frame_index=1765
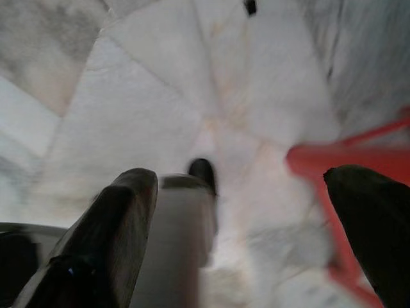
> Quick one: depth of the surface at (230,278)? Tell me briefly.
The camera depth at the surface at (230,278) is 25.2 inches.
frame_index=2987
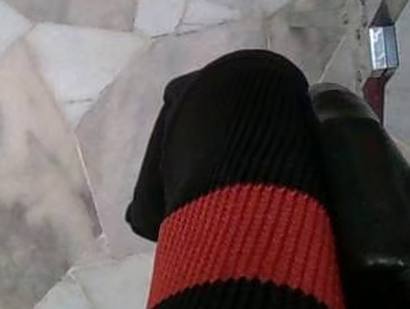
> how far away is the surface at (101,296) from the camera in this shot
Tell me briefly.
The depth of the surface at (101,296) is 27.7 inches.
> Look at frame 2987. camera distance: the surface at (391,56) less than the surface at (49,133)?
Yes
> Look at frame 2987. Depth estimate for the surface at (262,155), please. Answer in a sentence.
The z-distance from the camera to the surface at (262,155) is 2.5 inches.
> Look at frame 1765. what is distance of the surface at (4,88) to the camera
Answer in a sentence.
The surface at (4,88) lies at roughly 25.0 inches from the camera.
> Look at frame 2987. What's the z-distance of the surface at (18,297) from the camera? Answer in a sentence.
The surface at (18,297) lies at roughly 28.1 inches from the camera.
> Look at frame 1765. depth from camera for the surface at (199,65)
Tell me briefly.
The camera depth at the surface at (199,65) is 24.5 inches.
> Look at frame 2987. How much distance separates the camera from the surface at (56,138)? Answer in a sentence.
As far as I can tell, the surface at (56,138) is 30.7 inches from the camera.
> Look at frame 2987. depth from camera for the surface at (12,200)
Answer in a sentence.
In camera coordinates, the surface at (12,200) has a depth of 29.8 inches.
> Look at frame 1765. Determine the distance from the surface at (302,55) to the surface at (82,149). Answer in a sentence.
Taking depth into account, the surface at (302,55) and the surface at (82,149) are 22.9 inches apart.
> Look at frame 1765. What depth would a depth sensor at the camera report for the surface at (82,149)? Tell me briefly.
The camera depth at the surface at (82,149) is 25.0 inches.
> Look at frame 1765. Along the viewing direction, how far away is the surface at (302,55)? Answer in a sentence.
The photo places the surface at (302,55) at a depth of 24.4 inches.
